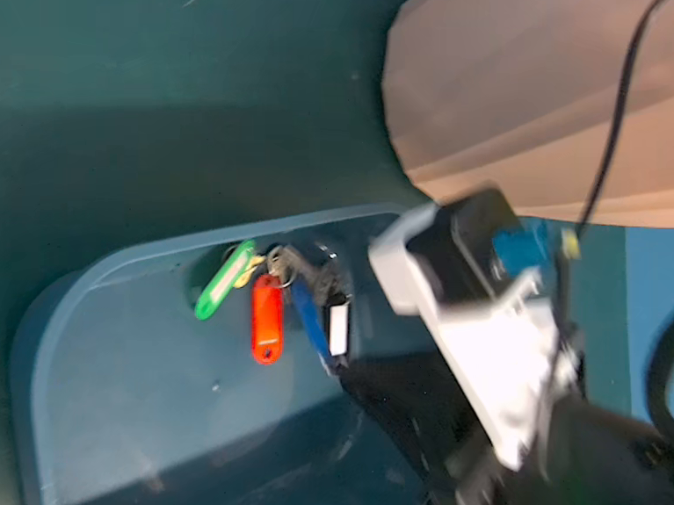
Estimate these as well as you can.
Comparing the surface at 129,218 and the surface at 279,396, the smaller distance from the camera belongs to the surface at 129,218.
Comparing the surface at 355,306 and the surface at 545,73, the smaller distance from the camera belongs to the surface at 545,73.
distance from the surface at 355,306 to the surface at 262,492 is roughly 11.9 centimetres
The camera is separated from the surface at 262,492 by 34.1 centimetres.
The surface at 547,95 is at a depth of 33.3 centimetres.
